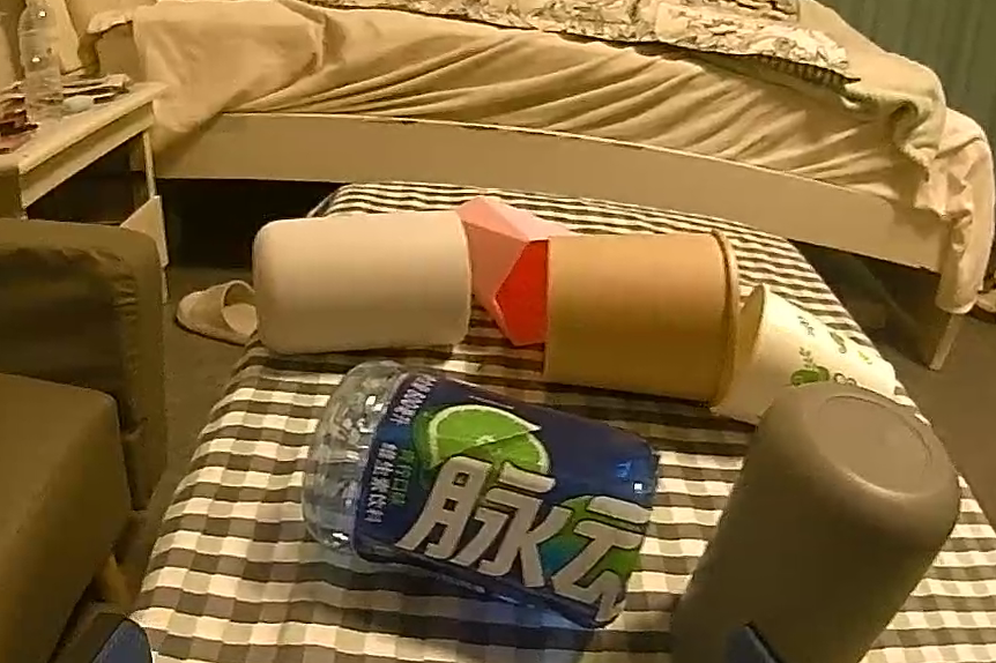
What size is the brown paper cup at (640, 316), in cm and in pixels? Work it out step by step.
True size ≈ 7.5 cm
Opposite edges: (638, 391), (644, 234)
Size in pixels = √((644 − 638)² + (391 − 234)²) = 157 px
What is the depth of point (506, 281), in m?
0.362
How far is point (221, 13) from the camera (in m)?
1.198
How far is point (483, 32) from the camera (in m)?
1.175
